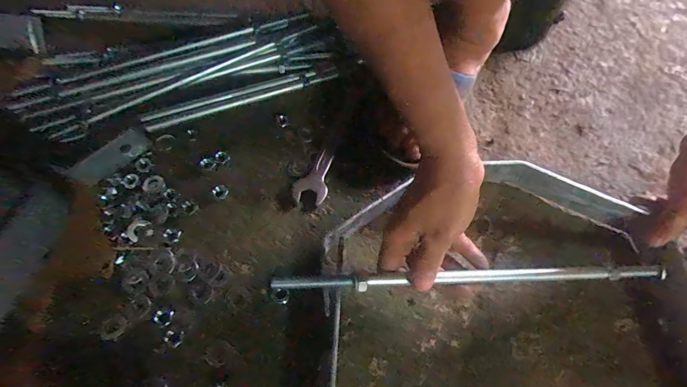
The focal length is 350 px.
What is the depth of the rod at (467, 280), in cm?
33.9
